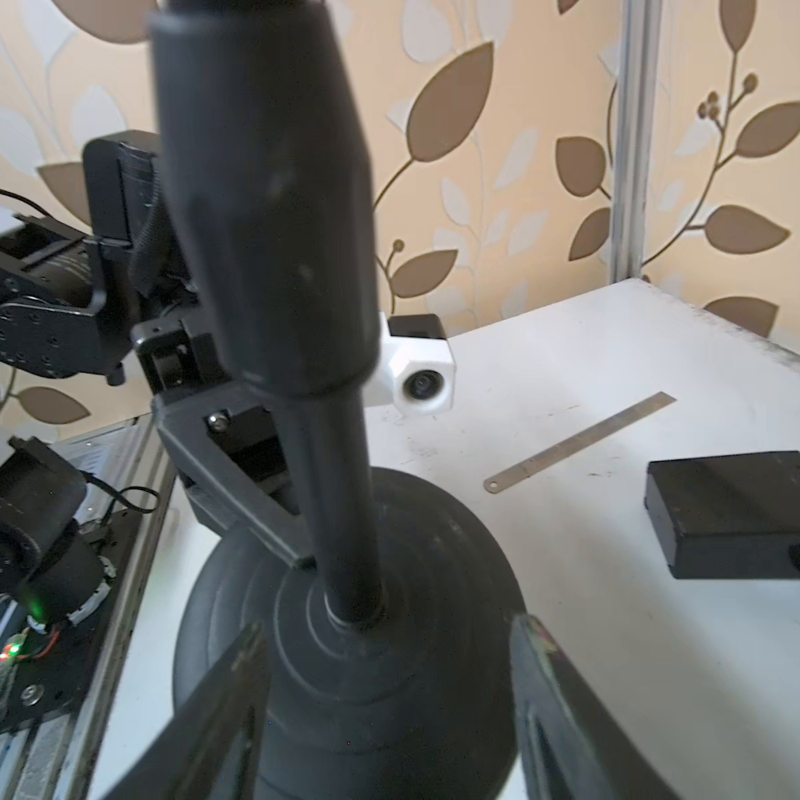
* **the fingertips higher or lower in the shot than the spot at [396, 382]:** Lower.
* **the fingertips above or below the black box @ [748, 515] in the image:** Below.
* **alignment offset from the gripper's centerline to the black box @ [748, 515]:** 24 cm right / 11 cm down.
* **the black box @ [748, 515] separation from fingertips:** 32 cm.
